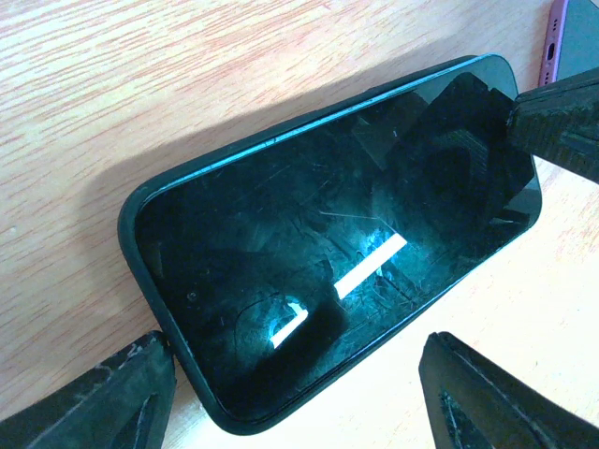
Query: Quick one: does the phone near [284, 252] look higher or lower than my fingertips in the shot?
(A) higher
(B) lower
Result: A
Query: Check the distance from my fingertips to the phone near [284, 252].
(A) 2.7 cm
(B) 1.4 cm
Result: A
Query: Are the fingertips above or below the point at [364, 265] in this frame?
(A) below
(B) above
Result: A
